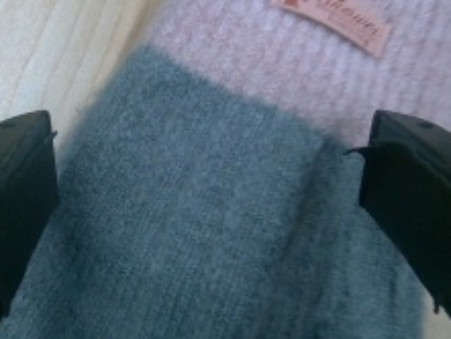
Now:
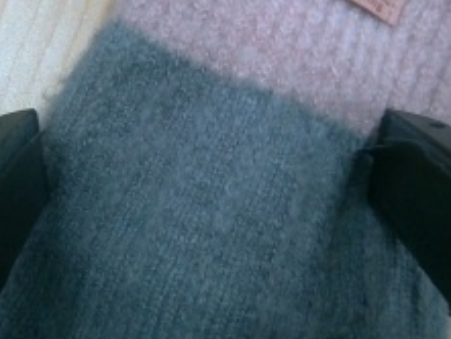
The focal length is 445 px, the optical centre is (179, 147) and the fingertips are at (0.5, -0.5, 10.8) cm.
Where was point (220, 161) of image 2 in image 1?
[231, 167]
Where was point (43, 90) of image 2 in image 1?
[75, 105]
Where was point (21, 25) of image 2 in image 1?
[56, 48]
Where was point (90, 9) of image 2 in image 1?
[116, 37]
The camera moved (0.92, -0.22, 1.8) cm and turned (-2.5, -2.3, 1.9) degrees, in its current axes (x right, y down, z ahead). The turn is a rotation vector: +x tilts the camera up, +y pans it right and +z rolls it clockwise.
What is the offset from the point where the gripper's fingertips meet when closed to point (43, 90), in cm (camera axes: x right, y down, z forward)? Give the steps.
Match in image 1: (75, 105)
Lens distortion: small
With the camera's turn undone = (75, 105) rotated by (2.5, 2.3, -1.9) degrees = (92, 89)
Parallax in x = 92 - 43 = 49 px
Pixels from centre = 92 - 179 = -87 px
Depth = (focal length * move right - pixels from centre * move ahead) / parallax = (445 * 0.92 - (-87) * 1.8) / 49 = (409.4 - (-156.6)) / 49 = 566 / 49 = 11.6 cm
Right of the camera = (x - centre x) * depth / focal length = (43 - 179) * 11.6 / 445 = -3.5 cm
Down from the camera = (y - centre y) * depth / focal length = (90 - 147) * 11.6 / 445 = -1.5 cm
From the fingertips = (right, down, depth) - fingertips = (-3.5, -1.5, 11.6) - (0.5, -0.5, 10.8) = (-4.0, -1.0, 0.8) cm
If I closed now, would that point be between the fingertips? maybe
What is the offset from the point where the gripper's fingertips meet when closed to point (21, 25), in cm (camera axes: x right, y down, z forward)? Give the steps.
Match in image 1: (56, 48)
Lens distortion: small
With the camera's turn undone = (56, 48) rotated by (2.5, 2.3, -1.9) degrees = (70, 32)
Parallax in x = 70 - 21 = 49 px
Pixels from centre = 70 - 179 = -109 px
Depth = (focal length * move right - pixels from centre * move ahead) / parallax = (445 * 0.92 - (-109) * 1.8) / 49 = (409.4 - (-196.2)) / 49 = 605.6 / 49 = 12.4 cm
Right of the camera = (x - centre x) * depth / focal length = (21 - 179) * 12.4 / 445 = -4.4 cm
Down from the camera = (y - centre y) * depth / focal length = (25 - 147) * 12.4 / 445 = -3.4 cm
From the fingertips = (right, down, depth) - fingertips = (-4.4, -3.4, 12.4) - (0.5, -0.5, 10.8) = (-4.9, -2.9, 1.6) cm
If I closed now, would that point be between the fingertips? no
